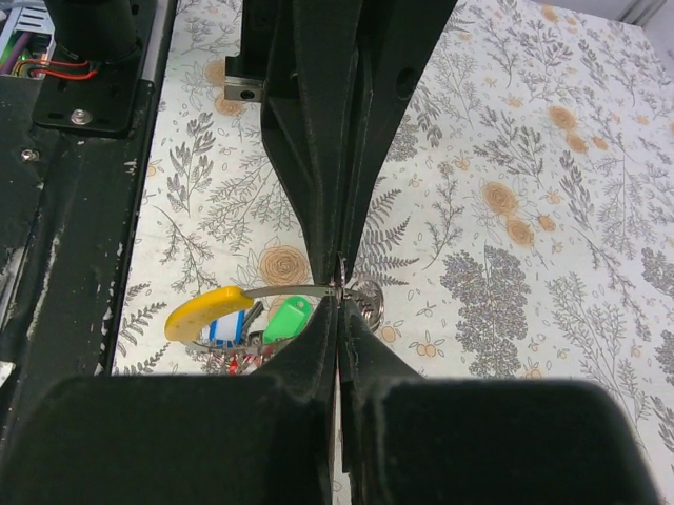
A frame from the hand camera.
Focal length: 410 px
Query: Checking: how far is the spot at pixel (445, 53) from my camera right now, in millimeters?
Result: 507
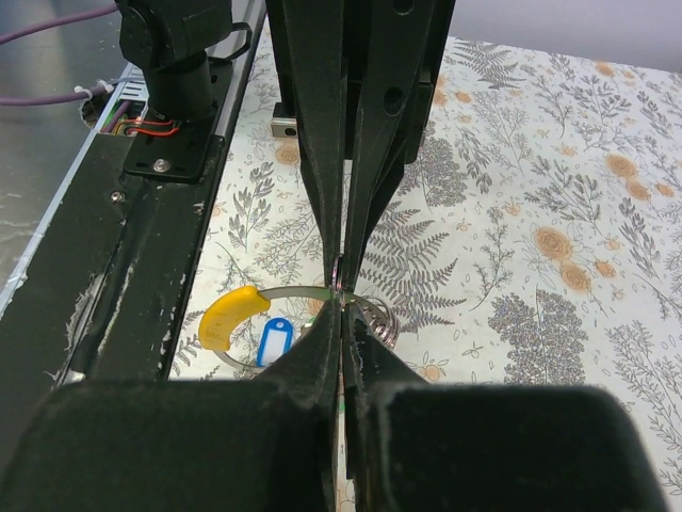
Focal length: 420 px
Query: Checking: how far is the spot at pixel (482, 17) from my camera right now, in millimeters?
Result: 636
